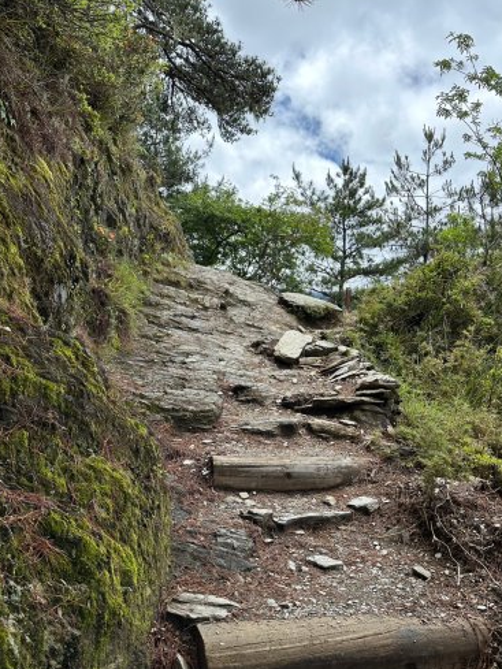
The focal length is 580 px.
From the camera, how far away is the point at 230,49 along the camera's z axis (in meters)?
10.9

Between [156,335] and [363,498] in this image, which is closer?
[363,498]

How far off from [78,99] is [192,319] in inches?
159

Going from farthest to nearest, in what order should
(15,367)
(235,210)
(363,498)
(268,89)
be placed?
1. (235,210)
2. (268,89)
3. (363,498)
4. (15,367)

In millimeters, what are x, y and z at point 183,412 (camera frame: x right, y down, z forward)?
(-667, 778, 5787)

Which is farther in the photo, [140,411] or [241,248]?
[241,248]

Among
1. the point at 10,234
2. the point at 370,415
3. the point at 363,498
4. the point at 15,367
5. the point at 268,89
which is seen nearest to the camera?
the point at 15,367

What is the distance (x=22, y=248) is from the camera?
3.71 m

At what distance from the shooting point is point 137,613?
8.35 ft

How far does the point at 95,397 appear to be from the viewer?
10.1 ft

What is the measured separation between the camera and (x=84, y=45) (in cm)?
563

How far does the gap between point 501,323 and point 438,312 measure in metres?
1.41

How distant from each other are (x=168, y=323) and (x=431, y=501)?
17.3ft

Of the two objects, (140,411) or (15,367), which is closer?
(15,367)

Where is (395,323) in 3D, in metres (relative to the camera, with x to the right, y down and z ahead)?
(2.64, -0.20, 10.43)

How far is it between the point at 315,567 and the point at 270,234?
15620mm

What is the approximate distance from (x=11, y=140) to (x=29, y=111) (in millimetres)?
609

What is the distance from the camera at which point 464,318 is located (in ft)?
33.0

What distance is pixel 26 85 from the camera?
451 cm

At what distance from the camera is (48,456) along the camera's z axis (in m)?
2.53

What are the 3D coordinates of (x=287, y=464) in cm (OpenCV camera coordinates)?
(32, 111, 492)

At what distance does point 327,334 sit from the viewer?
10.8 m

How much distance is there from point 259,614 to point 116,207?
6.47 metres
